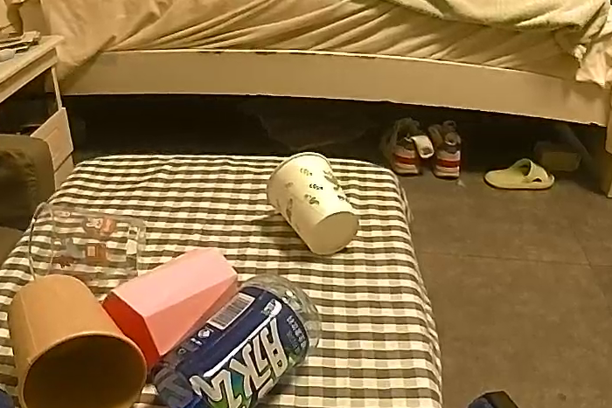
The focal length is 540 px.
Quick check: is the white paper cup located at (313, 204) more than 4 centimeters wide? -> Yes.
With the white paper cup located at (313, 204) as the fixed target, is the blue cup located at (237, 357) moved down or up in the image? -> Up.
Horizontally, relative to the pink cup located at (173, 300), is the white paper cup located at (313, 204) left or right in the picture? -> Right.
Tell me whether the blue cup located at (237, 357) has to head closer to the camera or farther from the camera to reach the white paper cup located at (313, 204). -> Farther.
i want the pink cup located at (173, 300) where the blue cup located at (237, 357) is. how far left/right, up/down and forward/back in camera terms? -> 4.6 centimeters right; 2.8 centimeters down; 5.8 centimeters back.
